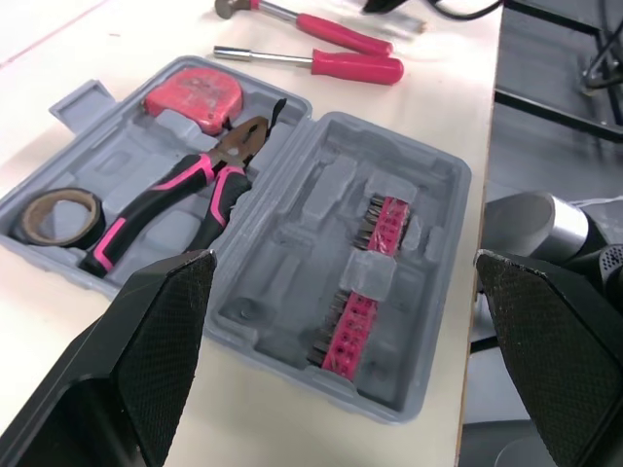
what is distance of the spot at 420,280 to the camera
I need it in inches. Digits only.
9.3
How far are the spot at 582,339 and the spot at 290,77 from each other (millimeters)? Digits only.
330
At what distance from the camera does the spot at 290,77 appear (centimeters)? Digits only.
34.6
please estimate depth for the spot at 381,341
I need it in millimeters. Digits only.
211
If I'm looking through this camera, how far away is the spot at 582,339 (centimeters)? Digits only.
6.3
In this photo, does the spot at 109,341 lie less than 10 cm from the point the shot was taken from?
Yep.
